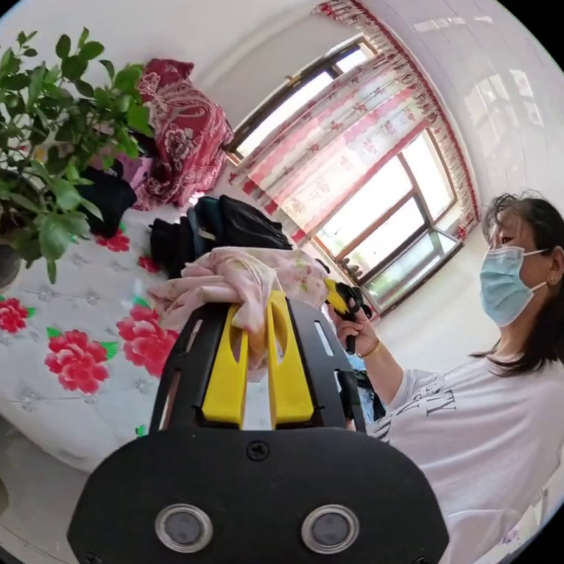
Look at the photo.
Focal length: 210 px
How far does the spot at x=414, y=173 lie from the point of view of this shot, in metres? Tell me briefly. Relative to the camera, the spot at x=414, y=173 sits at a depth of 2.05 m.
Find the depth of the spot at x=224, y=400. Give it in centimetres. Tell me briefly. In this image, the depth of the spot at x=224, y=400 is roughly 6 cm.
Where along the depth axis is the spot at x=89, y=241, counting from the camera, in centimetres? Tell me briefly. The depth of the spot at x=89, y=241 is 41 cm.
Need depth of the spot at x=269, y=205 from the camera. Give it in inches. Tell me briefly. Relative to the camera, the spot at x=269, y=205 sits at a depth of 72 in.
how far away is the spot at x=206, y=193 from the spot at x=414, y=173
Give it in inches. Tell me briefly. A string stretched from the spot at x=414, y=173 to the spot at x=206, y=193 would measure 94 in.
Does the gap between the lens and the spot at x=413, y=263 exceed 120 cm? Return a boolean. true
